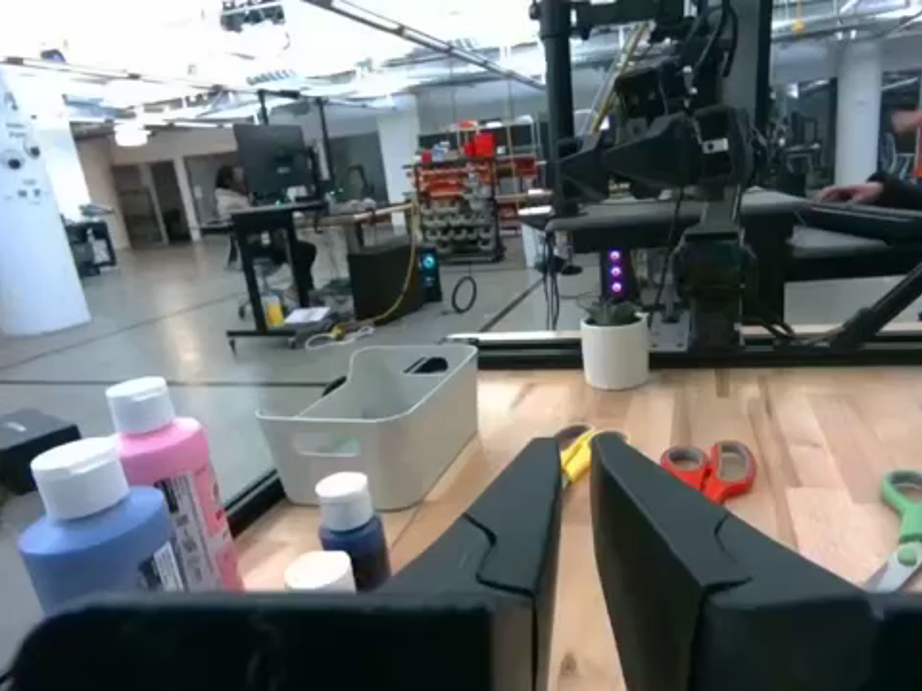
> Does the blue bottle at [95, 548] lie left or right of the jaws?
left
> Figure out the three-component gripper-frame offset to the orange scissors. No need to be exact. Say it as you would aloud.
right by one hundred forty-two millimetres, down by one hundred ninety-eight millimetres, forward by three hundred twenty-nine millimetres
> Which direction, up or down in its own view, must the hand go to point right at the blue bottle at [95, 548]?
down
